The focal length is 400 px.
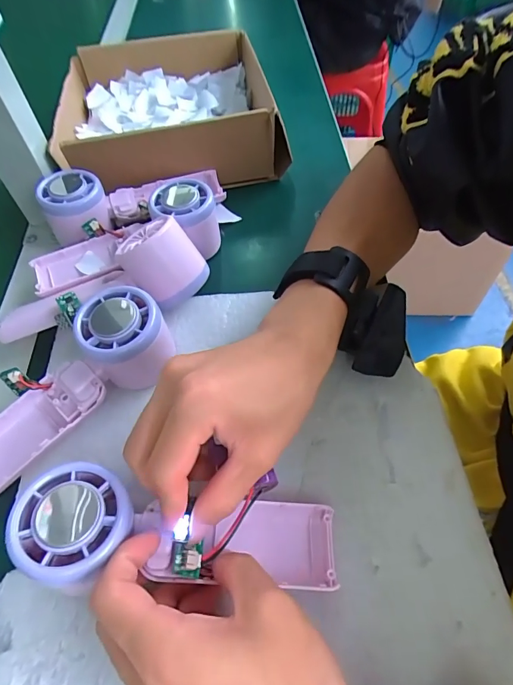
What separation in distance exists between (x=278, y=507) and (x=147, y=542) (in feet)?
0.249

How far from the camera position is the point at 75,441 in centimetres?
27.4

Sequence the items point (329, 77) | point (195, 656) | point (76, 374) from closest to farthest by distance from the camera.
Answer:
point (195, 656), point (76, 374), point (329, 77)

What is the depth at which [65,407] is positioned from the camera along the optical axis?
0.267 m

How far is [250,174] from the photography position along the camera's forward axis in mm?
422

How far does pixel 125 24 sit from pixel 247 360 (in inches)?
38.42

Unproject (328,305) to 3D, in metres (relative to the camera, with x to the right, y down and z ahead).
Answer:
(0.045, -0.023, 0.253)

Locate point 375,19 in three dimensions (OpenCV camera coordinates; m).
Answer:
(0.324, -0.879, 1.104)

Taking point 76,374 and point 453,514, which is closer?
point 453,514

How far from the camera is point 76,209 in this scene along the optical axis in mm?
348

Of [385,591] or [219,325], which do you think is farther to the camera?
[219,325]

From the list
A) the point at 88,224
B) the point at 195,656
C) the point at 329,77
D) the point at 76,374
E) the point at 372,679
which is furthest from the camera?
the point at 329,77

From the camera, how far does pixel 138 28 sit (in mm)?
858

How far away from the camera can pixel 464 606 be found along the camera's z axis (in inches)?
8.42

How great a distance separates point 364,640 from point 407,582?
38 millimetres

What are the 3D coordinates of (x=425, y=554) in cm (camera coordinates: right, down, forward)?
(9.6, 12.0, 22.9)

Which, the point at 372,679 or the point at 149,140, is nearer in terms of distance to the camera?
the point at 372,679

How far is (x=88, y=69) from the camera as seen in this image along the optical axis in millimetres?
480

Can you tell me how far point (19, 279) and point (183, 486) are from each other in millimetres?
286

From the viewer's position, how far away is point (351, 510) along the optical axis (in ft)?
0.807

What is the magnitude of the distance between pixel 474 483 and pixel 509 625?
0.511ft

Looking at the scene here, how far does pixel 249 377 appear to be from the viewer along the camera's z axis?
0.198m

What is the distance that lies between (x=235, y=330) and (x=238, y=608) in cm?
19.0
